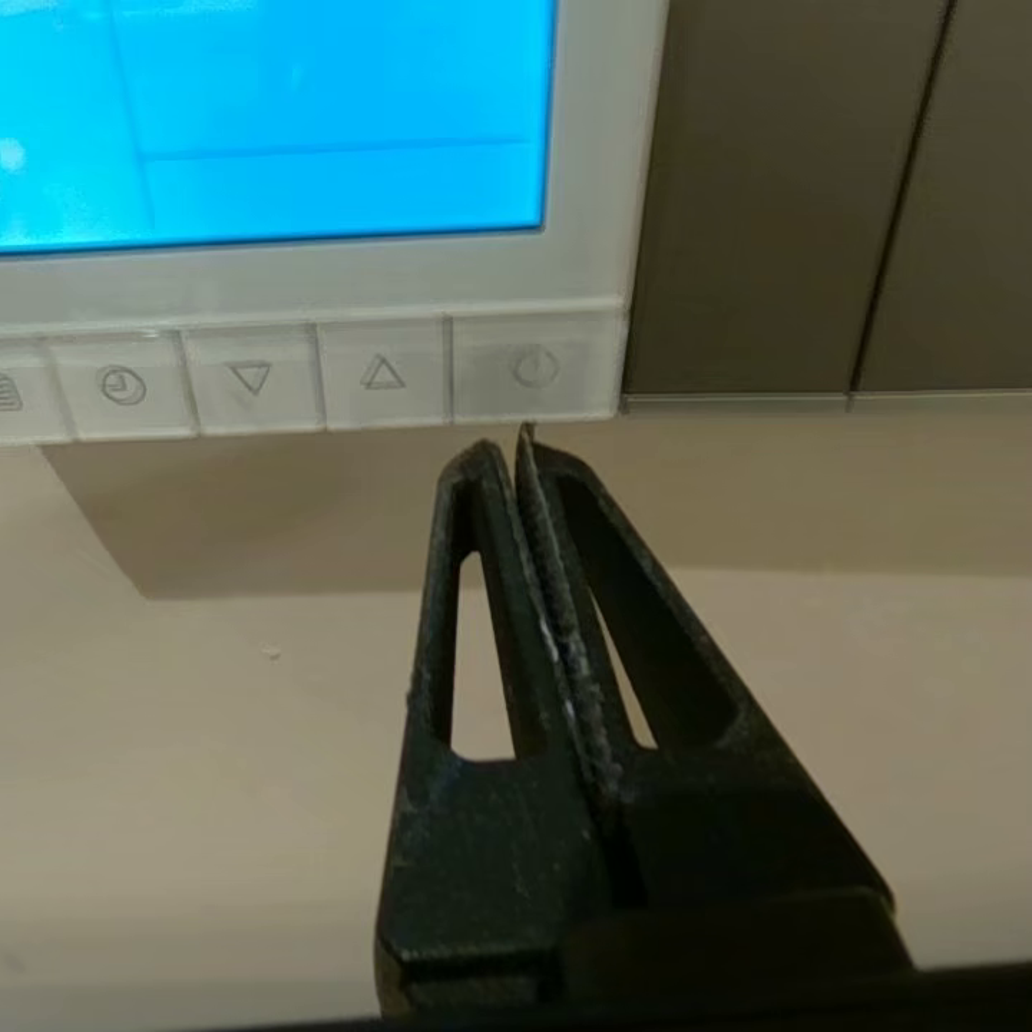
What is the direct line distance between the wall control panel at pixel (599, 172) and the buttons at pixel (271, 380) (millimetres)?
44 millimetres
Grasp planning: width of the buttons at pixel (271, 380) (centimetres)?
1.6 centimetres
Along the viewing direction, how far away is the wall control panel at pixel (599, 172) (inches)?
3.8 inches
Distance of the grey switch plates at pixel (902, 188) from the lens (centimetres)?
9.8 centimetres
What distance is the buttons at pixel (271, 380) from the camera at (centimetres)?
11.1 centimetres
